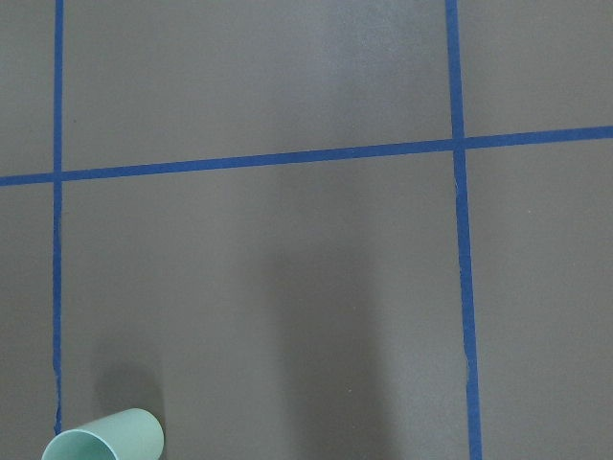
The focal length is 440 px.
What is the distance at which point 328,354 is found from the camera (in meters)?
0.40

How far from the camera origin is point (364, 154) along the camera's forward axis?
403 millimetres

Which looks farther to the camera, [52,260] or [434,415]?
[52,260]

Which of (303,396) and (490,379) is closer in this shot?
(490,379)

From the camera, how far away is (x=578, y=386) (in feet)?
1.18

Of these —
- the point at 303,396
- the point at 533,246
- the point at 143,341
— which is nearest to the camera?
the point at 533,246

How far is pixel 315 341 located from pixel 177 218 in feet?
0.59

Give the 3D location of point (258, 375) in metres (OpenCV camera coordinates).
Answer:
(-0.045, 0.137, 0.411)

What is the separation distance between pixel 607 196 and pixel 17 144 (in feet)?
1.88

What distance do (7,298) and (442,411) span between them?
0.45 m

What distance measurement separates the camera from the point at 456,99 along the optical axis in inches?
15.32

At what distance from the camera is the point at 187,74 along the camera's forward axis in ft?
1.44

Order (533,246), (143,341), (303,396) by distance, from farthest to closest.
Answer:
(143,341)
(303,396)
(533,246)

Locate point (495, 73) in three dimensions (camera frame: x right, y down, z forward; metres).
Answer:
(0.164, -0.135, 0.384)

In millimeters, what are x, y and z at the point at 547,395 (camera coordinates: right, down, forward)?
(199, 138, 365)

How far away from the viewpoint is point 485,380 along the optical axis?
1.227 feet

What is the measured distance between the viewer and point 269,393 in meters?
0.41

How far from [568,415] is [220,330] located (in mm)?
308

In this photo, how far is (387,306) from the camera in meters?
0.39

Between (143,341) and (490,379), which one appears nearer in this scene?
(490,379)

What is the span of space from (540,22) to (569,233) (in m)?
0.18

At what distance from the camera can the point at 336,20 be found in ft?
1.35

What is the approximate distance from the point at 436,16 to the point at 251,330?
33.1 centimetres
